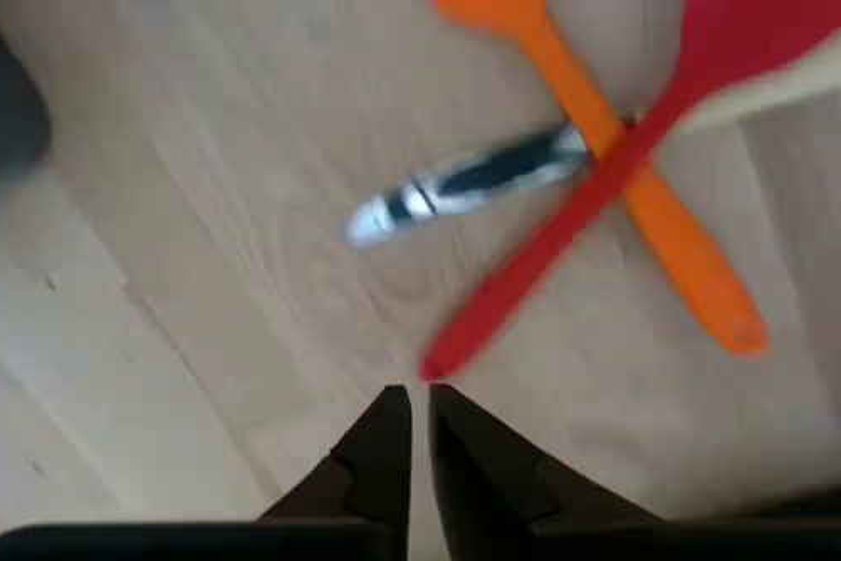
Which direction, left or right as seen in the image, should the orange spatula at (660, 235) be nudged to get it farther from the metal knife at (474, 177)?
Answer:
Right.
Which side edge of the image is the metal knife at (474, 177) not nearer to than the orange spatula at (660, 235), right or left?
Answer:
Right.
Imagine arms parked at each side of the frame. Which arm, left or right, would need to stretch less to reach the red spatula at (558, 227)?
Answer:
Right.
